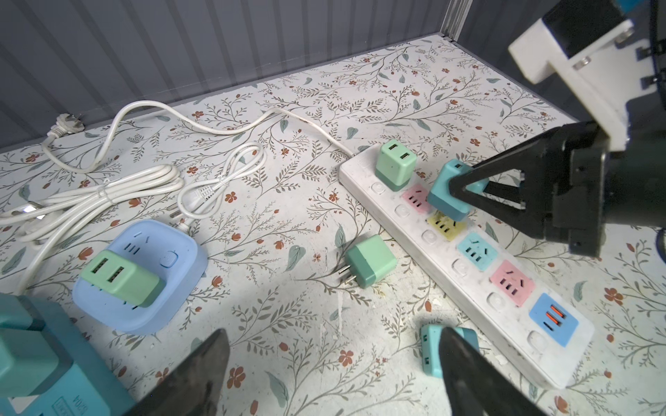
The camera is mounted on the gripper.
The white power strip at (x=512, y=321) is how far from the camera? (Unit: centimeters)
The depth is 22.2 cm.
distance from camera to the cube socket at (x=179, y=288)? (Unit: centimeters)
I'd say 23.8 cm.
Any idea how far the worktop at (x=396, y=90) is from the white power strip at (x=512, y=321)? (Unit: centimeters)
About 40.9 cm, straight-line.
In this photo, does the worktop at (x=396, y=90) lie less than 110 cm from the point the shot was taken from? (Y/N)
Y
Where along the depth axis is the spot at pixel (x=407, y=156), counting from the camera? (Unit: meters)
0.269 m, roughly.
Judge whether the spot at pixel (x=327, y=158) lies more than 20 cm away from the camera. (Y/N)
Y
